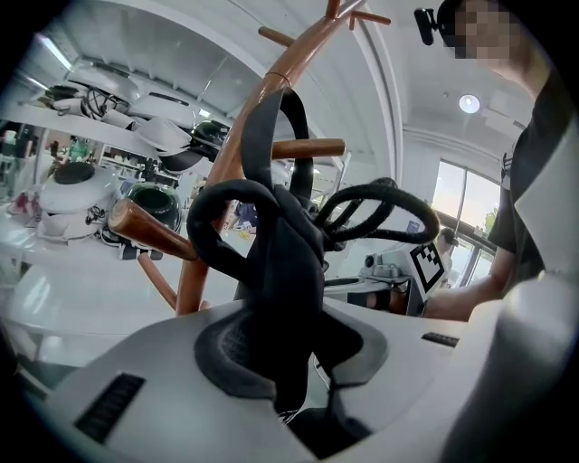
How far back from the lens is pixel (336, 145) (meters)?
It's 0.110 meters away.
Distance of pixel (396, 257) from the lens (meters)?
About 0.149 meters from the camera.
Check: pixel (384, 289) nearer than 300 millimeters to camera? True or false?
true
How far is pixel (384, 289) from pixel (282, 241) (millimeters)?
Straight line: 136 millimeters.
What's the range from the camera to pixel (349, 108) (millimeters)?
About 1312 millimeters from the camera.
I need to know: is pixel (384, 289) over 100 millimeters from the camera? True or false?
true
